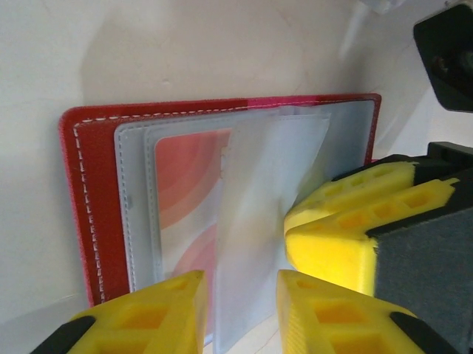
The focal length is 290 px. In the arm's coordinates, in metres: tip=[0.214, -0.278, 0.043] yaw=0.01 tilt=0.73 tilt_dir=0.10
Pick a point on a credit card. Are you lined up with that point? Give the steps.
Credit card: pixel (188, 192)
Going straight down, the gripper lands at: (204, 255)
Offset right in the picture ≈ -0.004 m
Offset up in the picture ≈ 0.028 m
Picture right, in the arm's axes = (cos(yaw), sin(yaw)) = (cos(0.01), sin(0.01)) = (1.000, 0.010)
Picture up, in the arm's axes = (-sin(yaw), cos(yaw)) = (-0.010, 1.000)
Move = offset right * picture right + offset up * picture up = -0.004 * (1.000, 0.010) + 0.028 * (-0.010, 1.000) = (-0.004, 0.028) m
New position = tip + move = (0.214, -0.278) + (-0.004, 0.028) = (0.210, -0.250) m
Length of the move = sqrt((-0.004)^2 + 0.028^2) = 0.028 m
Lined up (within 0.02 m)? 0.028 >= 0.02, so no
